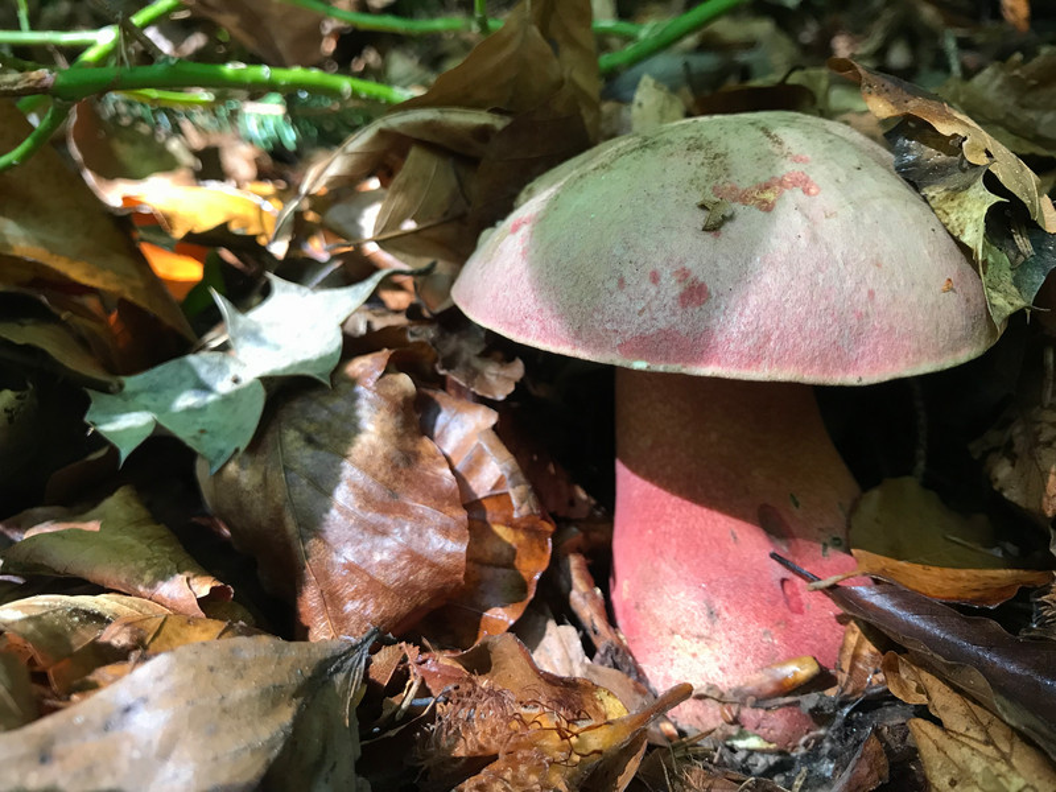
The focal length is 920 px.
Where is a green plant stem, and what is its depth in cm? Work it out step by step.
Location: (198, 77)
Edges: (0, 77), (408, 93)
Size in pixels = sqrt((408 - 0)^2 + (93 - 77)^2) = 408 px
Actual size: about 9.5 cm
Depth = focal length * actual size / size in pixels = 920 * 9.5 / 408 = 21.4 cm
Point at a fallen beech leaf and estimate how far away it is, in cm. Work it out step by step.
Location: (347, 504)
Edges: (305, 391), (392, 628)
Size in pixels = sqrt((392 - 305)^2 + (628 - 391)^2) = 252 px
Actual size: about 5.1 cm
Depth = focal length * actual size / size in pixels = 920 * 5.1 / 252 = 18.6 cm
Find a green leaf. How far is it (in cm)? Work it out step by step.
Location: (235, 374)
Edges: (114, 442), (391, 273)
Size in pixels = sqrt((391 - 114)^2 + (442 - 273)^2) = 324 px
Actual size: about 6.9 cm
Depth = focal length * actual size / size in pixels = 920 * 6.9 / 324 = 19.6 cm
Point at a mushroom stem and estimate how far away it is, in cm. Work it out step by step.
Location: (724, 529)
Edges: (718, 379), (718, 722)
Size in pixels = 722 - 379 = 343 px
Actual size: about 7.3 cm
Depth = focal length * actual size / size in pixels = 920 * 7.3 / 343 = 19.6 cm
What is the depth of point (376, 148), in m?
0.23
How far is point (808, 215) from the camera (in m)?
0.16
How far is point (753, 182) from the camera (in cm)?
16.4
